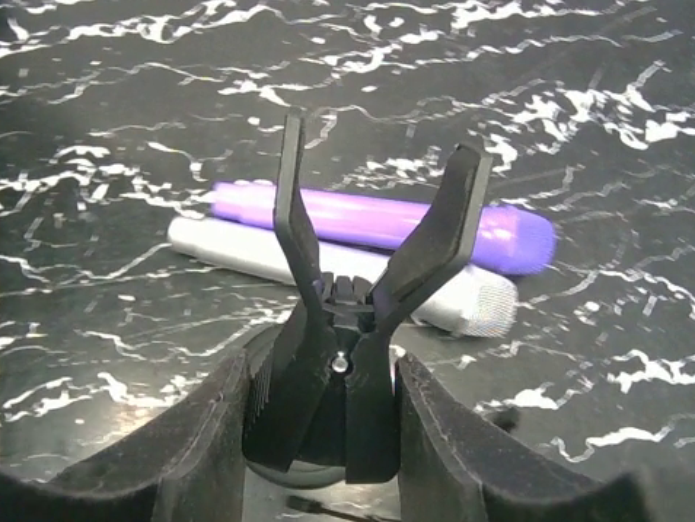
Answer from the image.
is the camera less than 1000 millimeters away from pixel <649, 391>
yes

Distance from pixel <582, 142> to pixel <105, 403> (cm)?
40.7 centimeters

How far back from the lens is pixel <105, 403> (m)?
0.367 meters

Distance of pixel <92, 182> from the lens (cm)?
41.5 centimeters

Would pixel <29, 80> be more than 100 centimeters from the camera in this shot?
no

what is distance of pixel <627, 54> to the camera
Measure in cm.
49.8 centimeters

